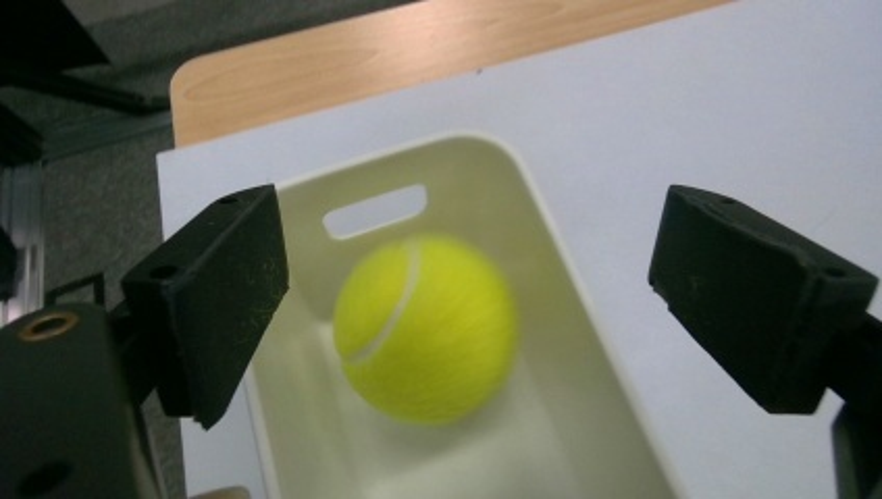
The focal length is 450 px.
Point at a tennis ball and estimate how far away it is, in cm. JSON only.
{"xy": [423, 310], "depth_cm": 15.5}
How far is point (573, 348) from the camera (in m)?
0.14
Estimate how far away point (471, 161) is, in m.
0.16
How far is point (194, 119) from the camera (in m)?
0.31
